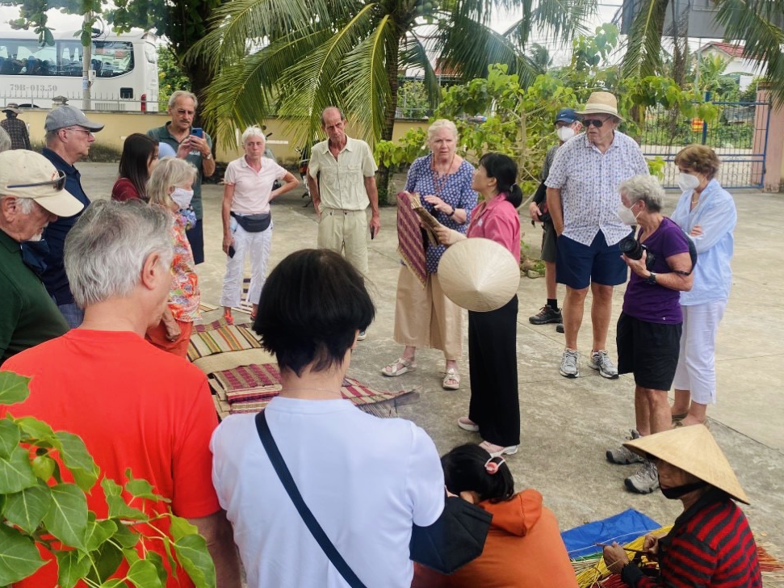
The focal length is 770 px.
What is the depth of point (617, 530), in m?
3.03
